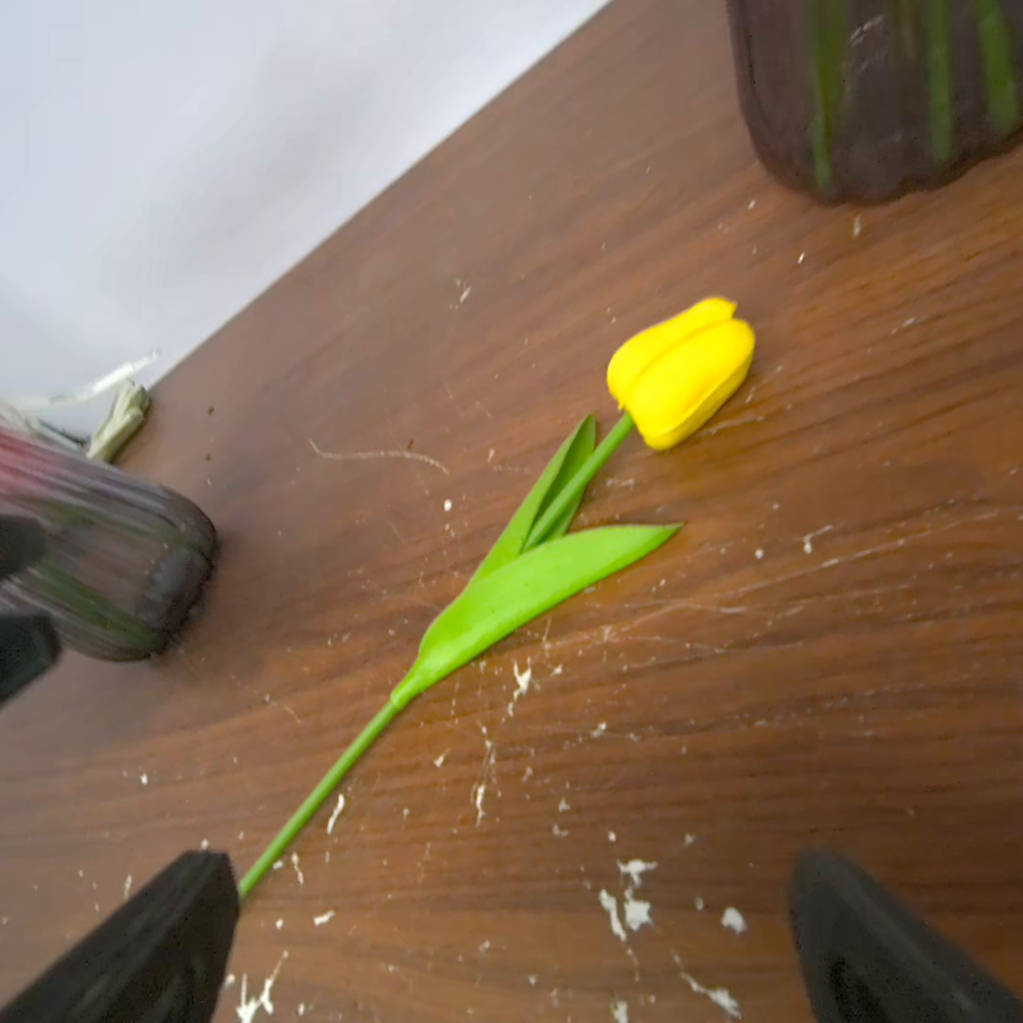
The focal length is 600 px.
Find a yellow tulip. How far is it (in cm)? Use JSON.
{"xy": [682, 365], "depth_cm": 19.3}
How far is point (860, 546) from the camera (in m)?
0.160
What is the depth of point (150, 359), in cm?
67.3
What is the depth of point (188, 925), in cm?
8.2
